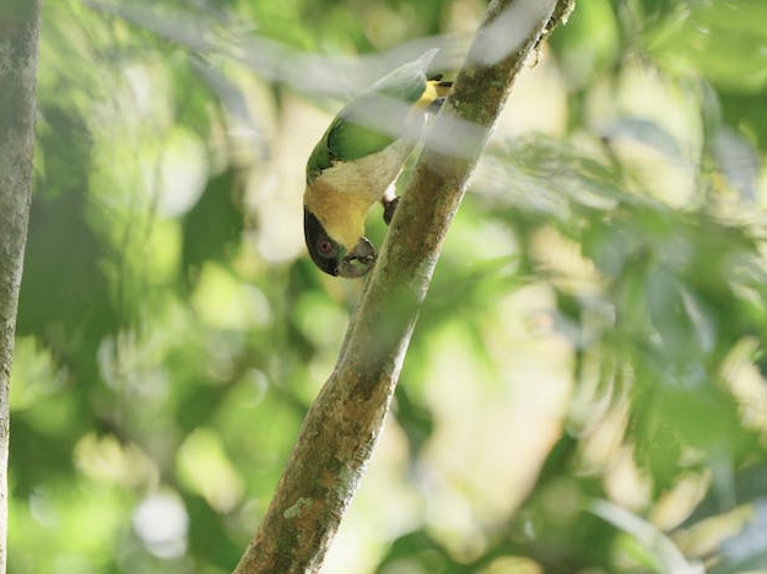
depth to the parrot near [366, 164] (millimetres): 1275
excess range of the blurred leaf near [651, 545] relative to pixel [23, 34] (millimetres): 282
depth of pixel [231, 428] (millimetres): 1672
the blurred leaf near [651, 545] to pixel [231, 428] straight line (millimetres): 584
